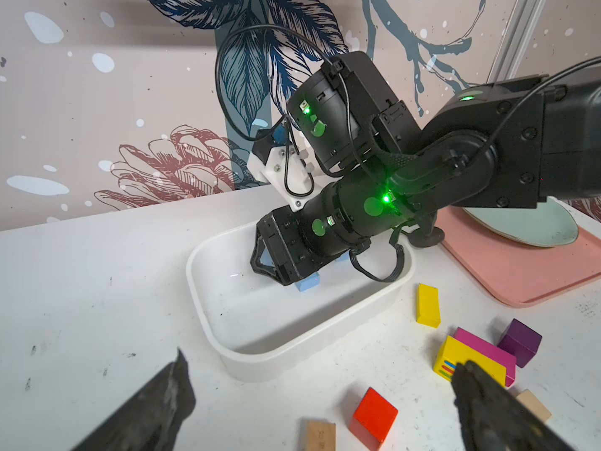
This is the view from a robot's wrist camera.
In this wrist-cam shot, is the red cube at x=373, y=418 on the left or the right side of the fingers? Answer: right
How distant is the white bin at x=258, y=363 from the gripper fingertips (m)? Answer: 0.165
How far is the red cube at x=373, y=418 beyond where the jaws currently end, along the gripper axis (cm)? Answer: 7.6
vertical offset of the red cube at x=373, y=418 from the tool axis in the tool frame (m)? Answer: 0.161 down
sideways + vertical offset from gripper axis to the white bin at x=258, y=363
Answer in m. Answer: 0.050 left, 0.124 down
